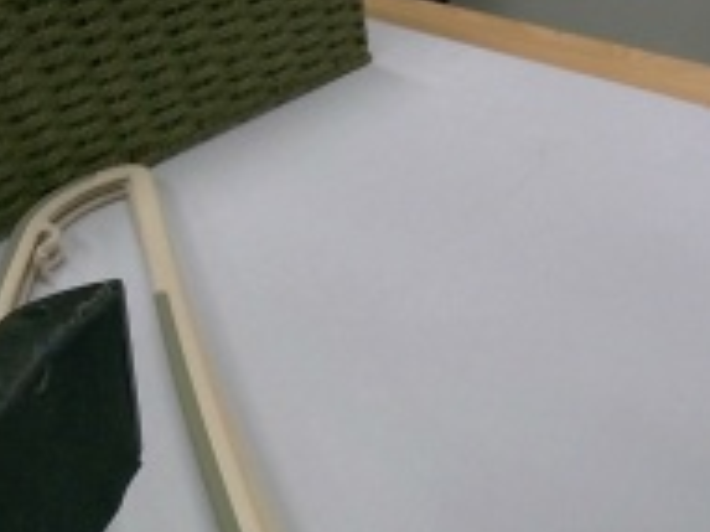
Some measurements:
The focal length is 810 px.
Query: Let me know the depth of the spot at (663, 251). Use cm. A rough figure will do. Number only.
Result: 36
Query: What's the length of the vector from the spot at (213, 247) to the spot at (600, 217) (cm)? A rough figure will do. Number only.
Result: 19
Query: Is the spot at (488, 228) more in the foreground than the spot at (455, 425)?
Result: No
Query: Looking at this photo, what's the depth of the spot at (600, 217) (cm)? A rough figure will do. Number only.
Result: 38
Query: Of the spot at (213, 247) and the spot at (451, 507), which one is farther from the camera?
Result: spot at (213, 247)
